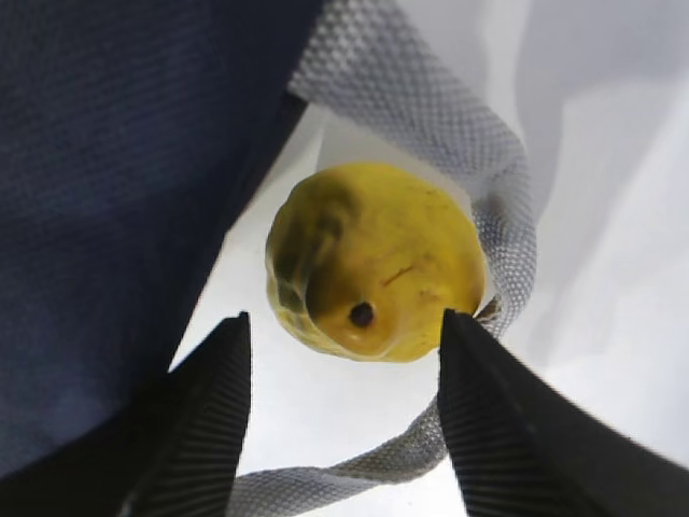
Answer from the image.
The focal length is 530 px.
Quick one: point (567, 452) nearer the lens than point (207, 316)? Format: JSON
Answer: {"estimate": true}
From the camera, how far is point (539, 443)? Use centimeters. Format: JSON
Answer: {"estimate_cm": 7.1}
Which one is closer to the lens, point (585, 77) or point (599, 439), in this image? Format: JSON
Answer: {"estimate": "point (599, 439)"}
Distance, point (599, 439) to point (517, 85)? Use centimeters. Format: JSON
Answer: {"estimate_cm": 14.7}
